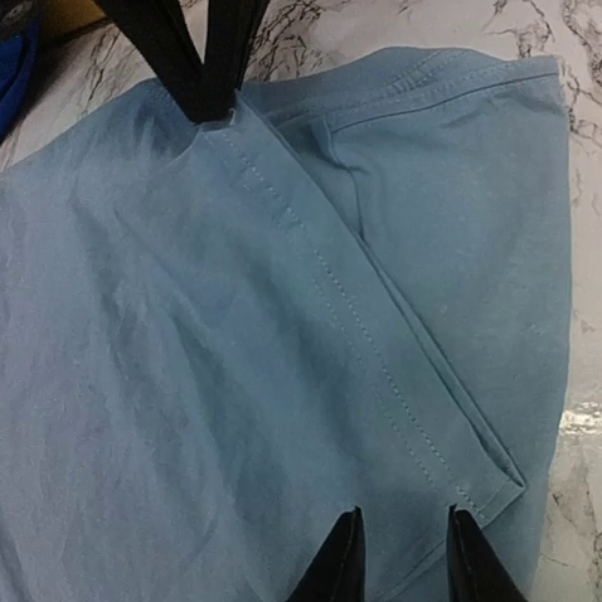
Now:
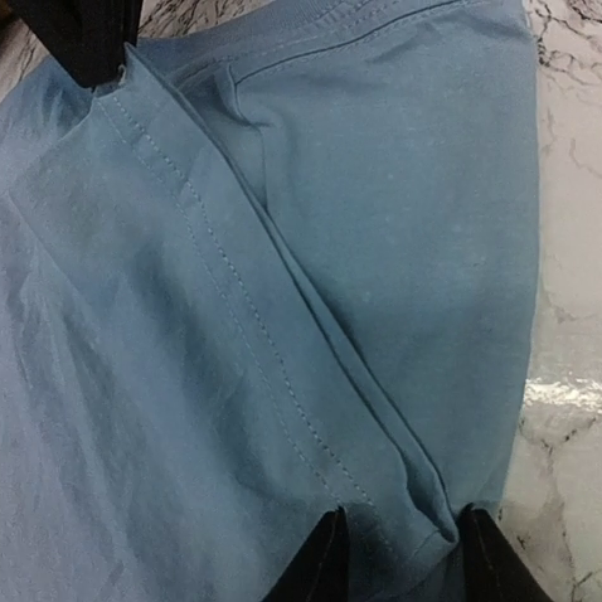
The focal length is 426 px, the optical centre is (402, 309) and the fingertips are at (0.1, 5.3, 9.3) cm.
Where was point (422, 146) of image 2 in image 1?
[484, 196]
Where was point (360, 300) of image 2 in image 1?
[439, 311]
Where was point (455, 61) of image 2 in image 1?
[508, 130]
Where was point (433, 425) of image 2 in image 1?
[496, 403]
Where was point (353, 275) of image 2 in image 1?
[433, 292]
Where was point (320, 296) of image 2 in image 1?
[410, 307]
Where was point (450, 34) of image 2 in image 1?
[504, 108]
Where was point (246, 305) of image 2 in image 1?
[348, 311]
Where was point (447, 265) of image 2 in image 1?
[505, 287]
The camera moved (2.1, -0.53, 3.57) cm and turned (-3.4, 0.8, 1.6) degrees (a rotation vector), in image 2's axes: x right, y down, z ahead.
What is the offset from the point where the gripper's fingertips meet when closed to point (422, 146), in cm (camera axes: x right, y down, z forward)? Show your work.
In image 1: (484, 196)
Lens distortion: small
Corrected for the turn = (484, 196) rotated by (3.4, -0.8, -1.6) degrees = (476, 167)
Shift in x = 476 - 422 = 54 px
Pixels from centre = 476 - 402 = 74 px
Depth = (focal length * move right - pixels from centre * move ahead) / shift = (426 * 2.1 - 74 * 3.57) / 54 = (894.6 - 264.18) / 54 = 630.42 / 54 = 11.7 cm
Right of the camera ~ 0.6 cm
Down from the camera ~ -4.7 cm
Offset = (right, down, depth) - fingertips = (0.6, -4.7, 11.7) - (0.1, 5.3, 9.3) = (0.5, -10.0, 2.4) cm
Is that point where the fingertips would close? no
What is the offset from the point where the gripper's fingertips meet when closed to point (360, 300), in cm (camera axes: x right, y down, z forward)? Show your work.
In image 1: (439, 311)
Lens distortion: small
Corrected for the turn = (439, 311) rotated by (3.4, -0.8, -1.6) degrees = (433, 285)
Shift in x = 433 - 360 = 73 px
Pixels from centre = 433 - 402 = 31 px
Depth = (focal length * move right - pixels from centre * move ahead) / shift = (426 * 2.1 - 31 * 3.57) / 73 = (894.6 - 110.67) / 73 = 783.93 / 73 = 10.7 cm
Right of the camera = (x - centre x) * depth / focal length = (360 - 402) * 10.7 / 426 = -1.1 cm
Down from the camera = (y - centre y) * depth / focal length = (300 - 309) * 10.7 / 426 = -0.2 cm
Offset = (right, down, depth) - fingertips = (-1.1, -0.2, 10.7) - (0.1, 5.3, 9.3) = (-1.2, -5.5, 1.4) cm
Is that point where the fingertips would close? no
